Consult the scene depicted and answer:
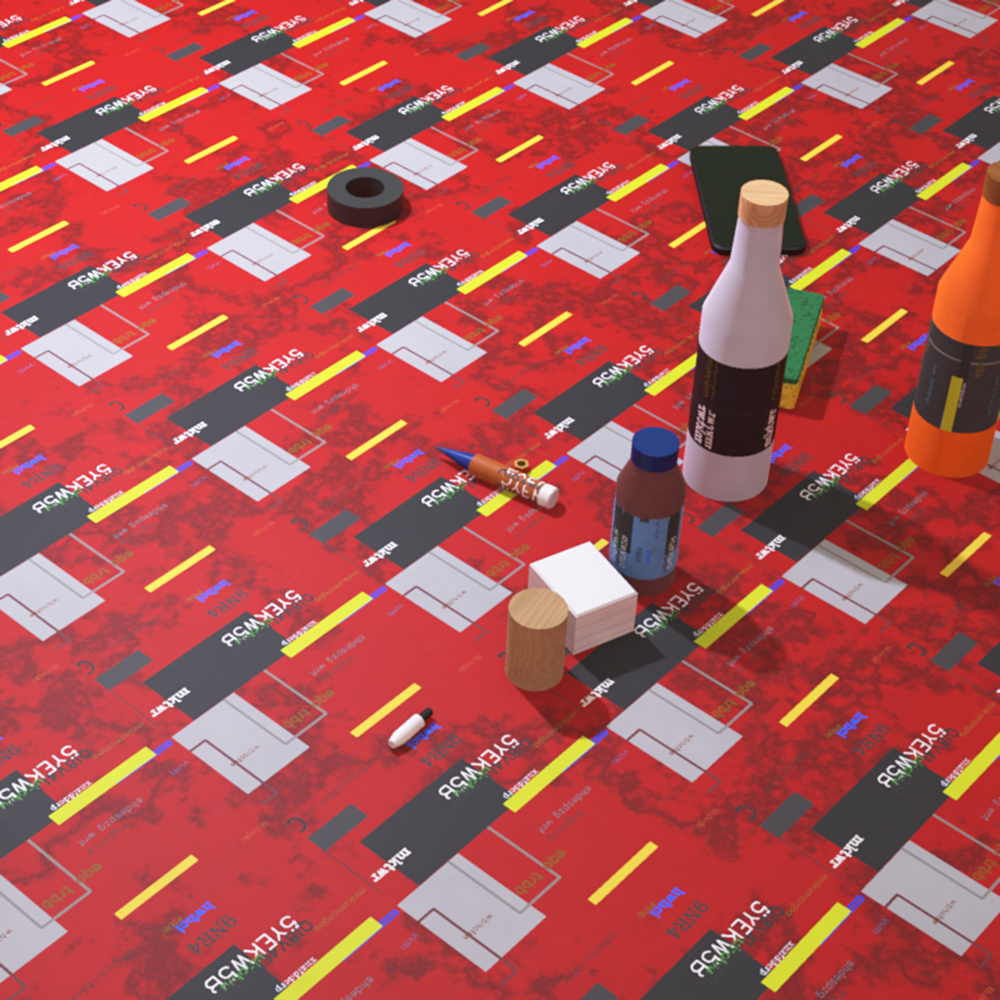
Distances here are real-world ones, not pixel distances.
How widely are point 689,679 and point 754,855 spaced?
0.143m

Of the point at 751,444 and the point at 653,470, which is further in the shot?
the point at 751,444

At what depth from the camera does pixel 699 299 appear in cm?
160.7

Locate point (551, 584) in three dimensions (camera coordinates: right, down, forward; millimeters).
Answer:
(33, 53, 1301)

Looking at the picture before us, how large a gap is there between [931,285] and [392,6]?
62.6 centimetres

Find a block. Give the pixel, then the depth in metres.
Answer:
[587, 595], 1.294 metres

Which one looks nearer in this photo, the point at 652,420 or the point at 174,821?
the point at 174,821

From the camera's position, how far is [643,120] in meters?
1.812

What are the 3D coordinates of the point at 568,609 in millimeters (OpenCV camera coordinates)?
(43, 68, 1286)

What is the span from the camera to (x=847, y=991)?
1.115 m

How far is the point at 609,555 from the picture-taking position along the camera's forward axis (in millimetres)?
1352

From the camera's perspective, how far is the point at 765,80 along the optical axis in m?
1.875

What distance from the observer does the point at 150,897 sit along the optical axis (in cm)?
114.6

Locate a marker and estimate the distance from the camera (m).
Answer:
(505, 477), 1.413 m

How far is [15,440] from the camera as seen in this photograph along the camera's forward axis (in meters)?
1.445

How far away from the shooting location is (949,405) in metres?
1.414

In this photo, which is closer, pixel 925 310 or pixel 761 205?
pixel 761 205

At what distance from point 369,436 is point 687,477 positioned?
0.227m

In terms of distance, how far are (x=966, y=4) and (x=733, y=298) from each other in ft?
2.694
